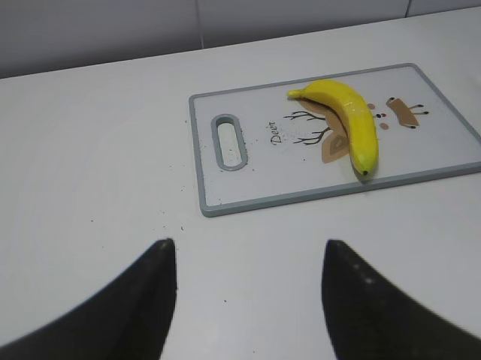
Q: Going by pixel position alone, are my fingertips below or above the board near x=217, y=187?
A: below
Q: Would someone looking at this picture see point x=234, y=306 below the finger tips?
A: yes
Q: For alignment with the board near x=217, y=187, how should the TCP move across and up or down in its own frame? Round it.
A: left by 3 cm, down by 10 cm
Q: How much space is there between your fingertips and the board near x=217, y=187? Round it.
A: 33 cm
